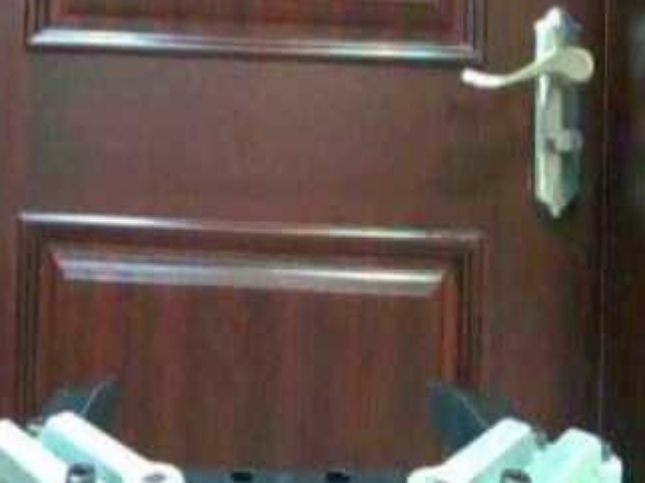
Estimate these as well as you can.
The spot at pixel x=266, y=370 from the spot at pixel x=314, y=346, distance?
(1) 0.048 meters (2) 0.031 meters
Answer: (1)
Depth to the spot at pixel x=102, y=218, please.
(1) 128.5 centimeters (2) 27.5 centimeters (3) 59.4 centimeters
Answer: (3)
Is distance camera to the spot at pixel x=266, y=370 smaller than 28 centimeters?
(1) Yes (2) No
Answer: (2)
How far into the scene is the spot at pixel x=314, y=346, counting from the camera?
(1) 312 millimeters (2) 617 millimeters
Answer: (2)
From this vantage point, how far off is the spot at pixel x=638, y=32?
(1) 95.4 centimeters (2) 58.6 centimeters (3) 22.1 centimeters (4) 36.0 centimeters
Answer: (2)
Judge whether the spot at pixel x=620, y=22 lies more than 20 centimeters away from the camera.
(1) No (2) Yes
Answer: (2)
